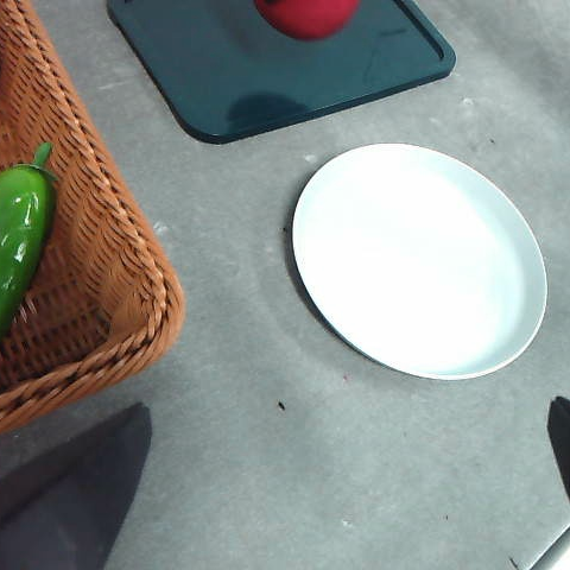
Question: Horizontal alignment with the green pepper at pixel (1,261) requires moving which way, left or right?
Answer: Left.

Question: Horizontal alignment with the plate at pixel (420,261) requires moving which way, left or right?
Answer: Right.

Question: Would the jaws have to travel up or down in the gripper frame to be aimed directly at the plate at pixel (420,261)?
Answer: Down.

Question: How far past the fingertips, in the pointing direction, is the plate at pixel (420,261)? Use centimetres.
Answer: 26 centimetres.

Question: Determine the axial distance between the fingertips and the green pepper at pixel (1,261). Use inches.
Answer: 6 inches.

